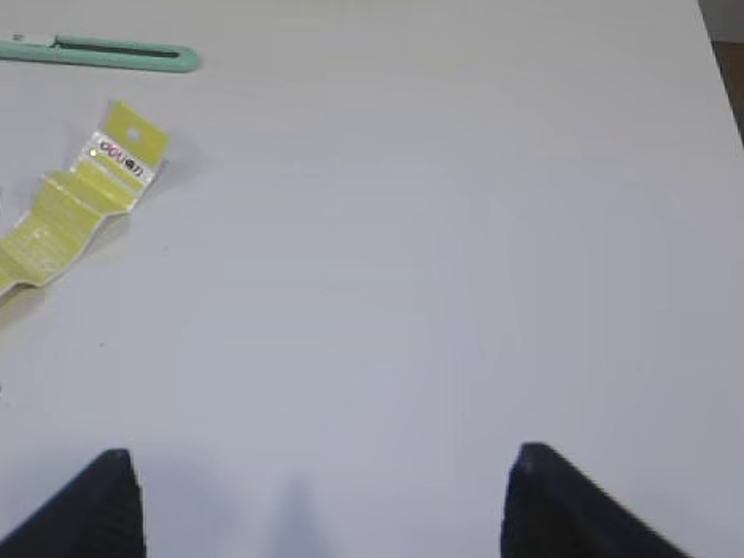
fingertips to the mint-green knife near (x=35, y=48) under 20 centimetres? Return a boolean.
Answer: False
